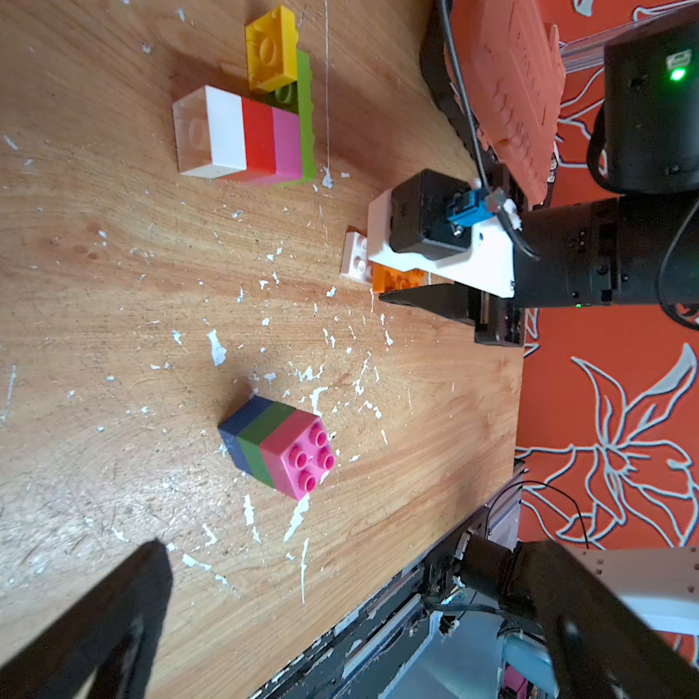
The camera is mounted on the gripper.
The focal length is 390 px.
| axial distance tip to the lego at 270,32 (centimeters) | 20 |
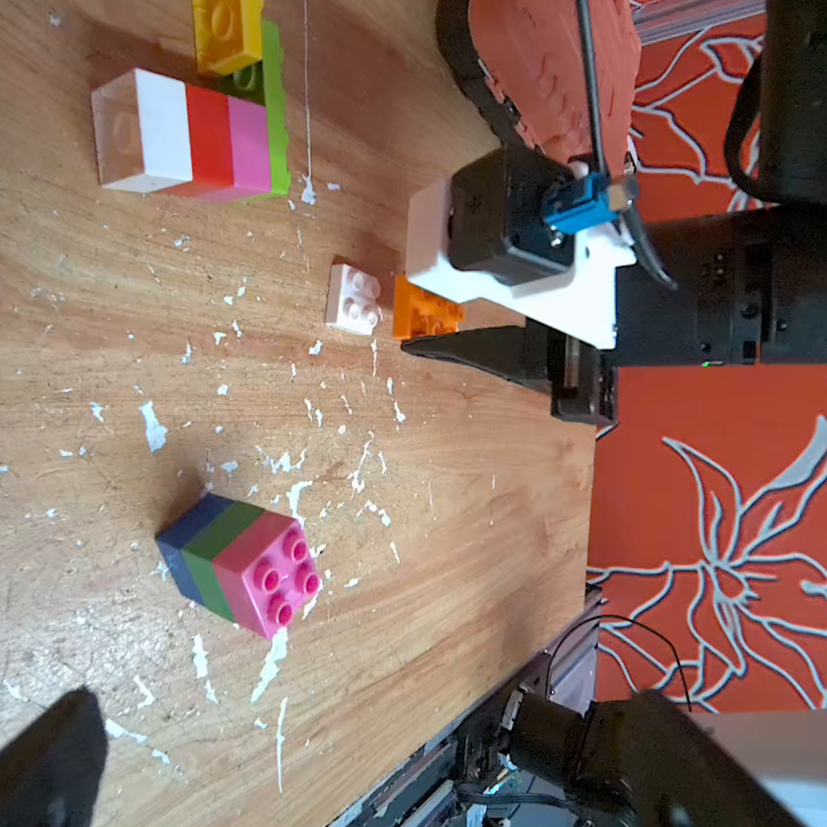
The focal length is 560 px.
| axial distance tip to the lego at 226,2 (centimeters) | 21 |
